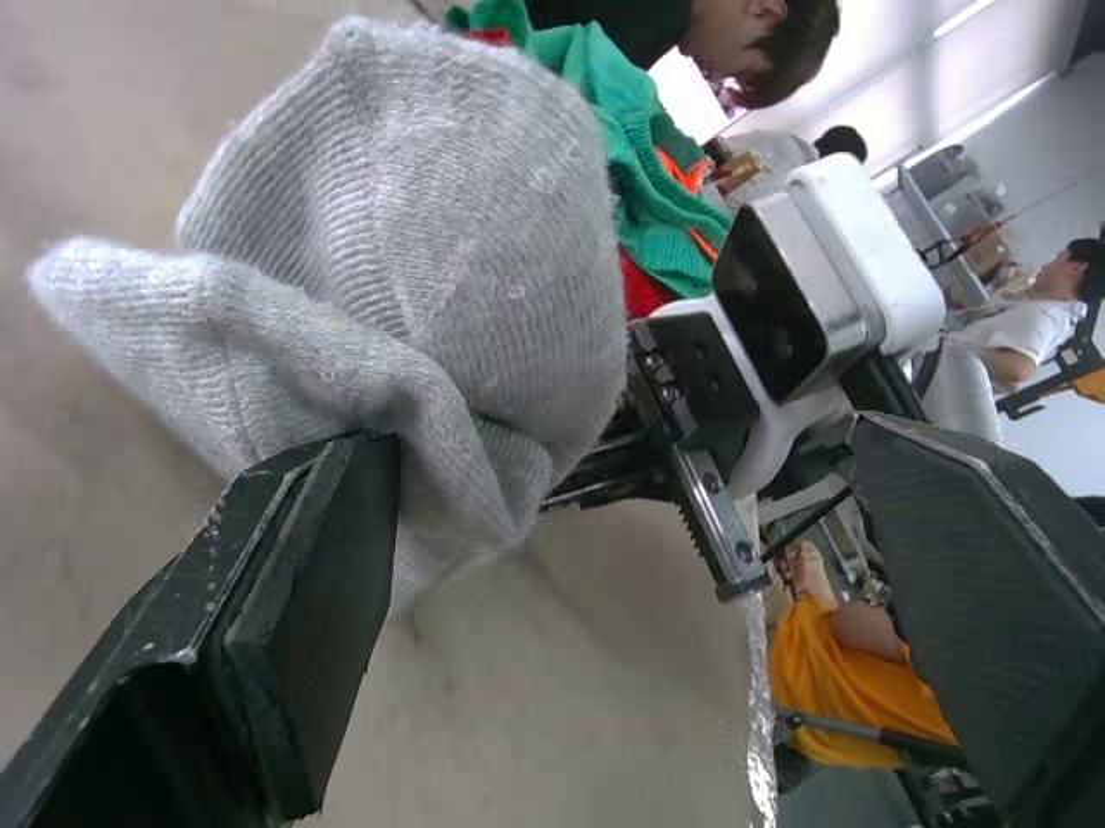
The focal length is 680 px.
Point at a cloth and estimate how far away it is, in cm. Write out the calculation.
Position in the image: (397, 259)
Endpoints: (218, 467), (570, 88)
Span in pixels = √((570 − 218)² + (467 − 88)²) = 517 px
Actual span ≈ 7.6 cm
Depth = focal length × actual span ÷ span in pixels = 680 × 7.6 ÷ 517 = 10.0 cm
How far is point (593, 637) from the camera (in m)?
0.205
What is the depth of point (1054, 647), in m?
0.061
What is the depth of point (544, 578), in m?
0.200
